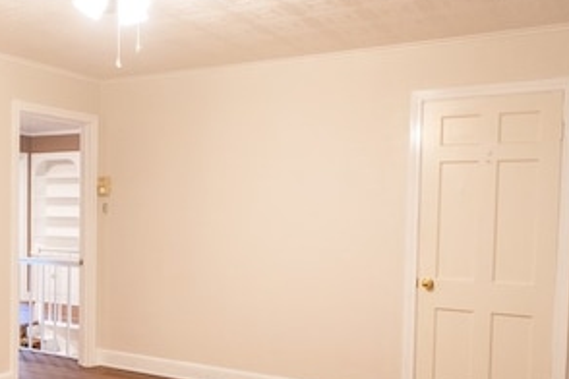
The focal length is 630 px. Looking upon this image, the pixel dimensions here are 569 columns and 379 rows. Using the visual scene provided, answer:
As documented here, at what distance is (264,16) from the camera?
3.82 meters

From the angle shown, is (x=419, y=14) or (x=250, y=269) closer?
(x=419, y=14)

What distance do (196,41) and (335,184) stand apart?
1.45 m

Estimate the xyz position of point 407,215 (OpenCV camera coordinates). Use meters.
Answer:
(0.82, 0.20, 4.60)

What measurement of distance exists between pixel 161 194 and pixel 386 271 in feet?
6.58

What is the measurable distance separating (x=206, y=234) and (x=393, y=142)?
166 centimetres

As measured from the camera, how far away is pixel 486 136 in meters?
4.47

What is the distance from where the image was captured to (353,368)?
4.68 metres

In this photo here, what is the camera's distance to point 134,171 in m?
5.49

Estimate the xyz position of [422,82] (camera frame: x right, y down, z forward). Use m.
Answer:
(0.90, -0.72, 4.62)

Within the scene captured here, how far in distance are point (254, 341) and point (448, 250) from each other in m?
1.61

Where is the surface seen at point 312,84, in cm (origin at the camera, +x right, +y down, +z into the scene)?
(18, -77, 488)

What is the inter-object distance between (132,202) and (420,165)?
8.05ft

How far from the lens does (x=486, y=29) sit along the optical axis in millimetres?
4380

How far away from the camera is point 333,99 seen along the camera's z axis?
4824 millimetres

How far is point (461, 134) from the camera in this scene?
4532mm

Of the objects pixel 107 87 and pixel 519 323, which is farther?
pixel 107 87

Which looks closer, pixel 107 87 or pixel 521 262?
pixel 521 262

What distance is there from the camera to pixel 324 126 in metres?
4.85

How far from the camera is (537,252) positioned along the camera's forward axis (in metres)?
4.33

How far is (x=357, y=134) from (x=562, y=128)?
1.25 metres
